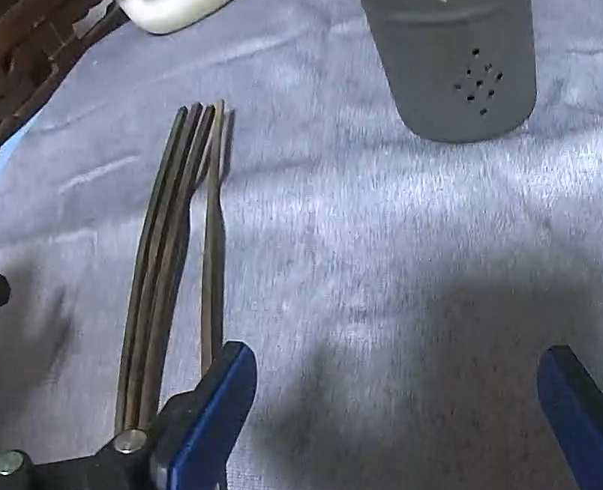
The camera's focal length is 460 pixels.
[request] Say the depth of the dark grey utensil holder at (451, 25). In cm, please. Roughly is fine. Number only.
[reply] 15
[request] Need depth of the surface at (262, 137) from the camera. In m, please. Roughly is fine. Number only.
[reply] 0.27
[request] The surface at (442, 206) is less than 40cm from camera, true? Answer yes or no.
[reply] Yes
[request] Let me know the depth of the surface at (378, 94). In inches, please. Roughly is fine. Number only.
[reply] 10
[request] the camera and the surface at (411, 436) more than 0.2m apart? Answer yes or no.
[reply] No
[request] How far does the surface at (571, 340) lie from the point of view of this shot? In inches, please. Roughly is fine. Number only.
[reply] 5
